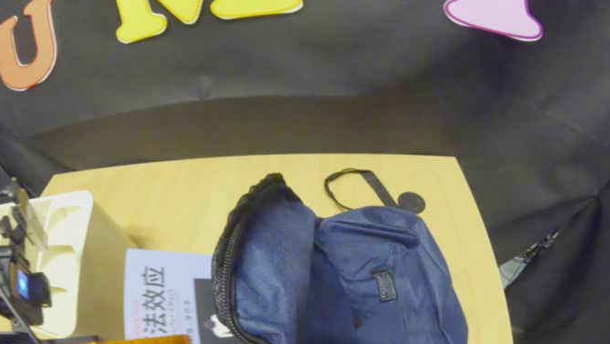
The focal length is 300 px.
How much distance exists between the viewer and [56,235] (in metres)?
0.336

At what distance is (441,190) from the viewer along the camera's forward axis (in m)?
0.604

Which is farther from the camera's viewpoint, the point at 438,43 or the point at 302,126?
the point at 302,126

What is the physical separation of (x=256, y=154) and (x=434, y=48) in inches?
18.15

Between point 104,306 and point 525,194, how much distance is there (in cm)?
96.6

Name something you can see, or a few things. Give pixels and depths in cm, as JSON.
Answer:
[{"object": "blue schoolbag", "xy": [376, 305], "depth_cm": 36.5}, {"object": "wooden table", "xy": [163, 203], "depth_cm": 60.4}]

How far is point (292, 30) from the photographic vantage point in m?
0.448

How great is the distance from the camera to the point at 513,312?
934mm

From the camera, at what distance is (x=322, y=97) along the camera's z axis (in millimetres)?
548

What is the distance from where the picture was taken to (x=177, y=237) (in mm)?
534

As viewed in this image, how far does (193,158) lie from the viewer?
2.332 feet

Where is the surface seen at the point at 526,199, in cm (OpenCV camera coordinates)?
(60.4, 3.3, 66.9)

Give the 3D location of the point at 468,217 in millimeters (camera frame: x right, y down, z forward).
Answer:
(332, 83, 549)

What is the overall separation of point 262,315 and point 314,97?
1.603 feet

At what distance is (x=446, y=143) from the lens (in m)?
0.629

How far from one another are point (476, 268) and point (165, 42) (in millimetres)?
718

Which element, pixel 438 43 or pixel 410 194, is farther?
pixel 410 194

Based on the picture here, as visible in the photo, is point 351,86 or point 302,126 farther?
point 302,126
